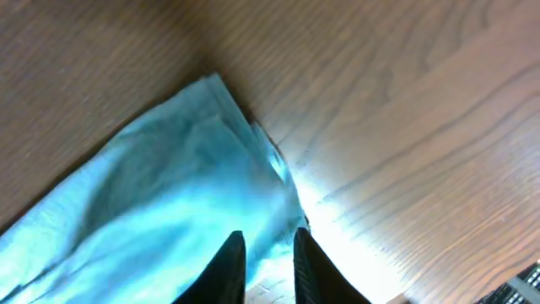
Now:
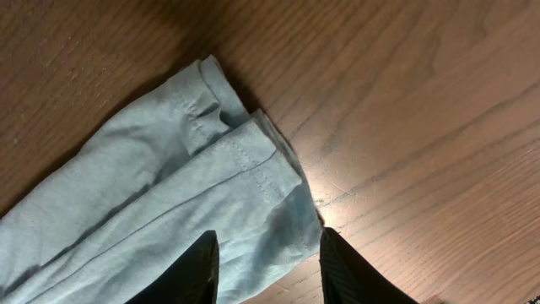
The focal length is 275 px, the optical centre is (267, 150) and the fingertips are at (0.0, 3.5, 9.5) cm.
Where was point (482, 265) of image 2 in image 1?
[440, 265]
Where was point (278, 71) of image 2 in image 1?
[260, 97]
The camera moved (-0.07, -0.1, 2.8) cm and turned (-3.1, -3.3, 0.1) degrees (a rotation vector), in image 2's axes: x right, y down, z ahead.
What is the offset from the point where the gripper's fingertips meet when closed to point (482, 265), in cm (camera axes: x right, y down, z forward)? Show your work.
Same point in image 1: (440, 265)
Lens distortion: small
Corrected for the turn = (440, 265) rotated by (3.1, 3.3, -0.1) degrees = (459, 252)
Disparity in x = 459 - 482 = -23 px
Pixels from centre = 459 - 267 = 192 px
Depth = (focal length * move right - pixels from centre * move ahead) / disparity = (275 * (-0.07) - 192 * 2.8) / (-23) = (-19.25 - 537.6) / (-23) = -556.85 / (-23) = 24.2 cm
Right of the camera ≈ 19.2 cm
Down from the camera ≈ 10.2 cm
Offset = (right, down, depth) - fingertips = (19.2, 10.2, 24.2) - (0.0, 3.5, 9.5) = (19.2, 6.7, 14.7) cm
Between the fingers? no
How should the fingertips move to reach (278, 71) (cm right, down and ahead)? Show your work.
Same point in image 1: (260, 97)
Lens distortion: small, but the parallax is too slight for a reliable depth
Depth ≈ 15.3 cm
Right of the camera = (x - centre x) * depth / focal length = (278 - 267) * 15.3 / 275 = 0.6 cm
Down from the camera = (y - centre y) * depth / focal length = (71 - 150) * 15.3 / 275 = -4.4 cm
Offset = (right, down, depth) - fingertips = (0.6, -4.4, 15.3) - (0.0, 3.5, 9.5) = (0.6, -7.9, 5.8) cm
Between the fingers? no
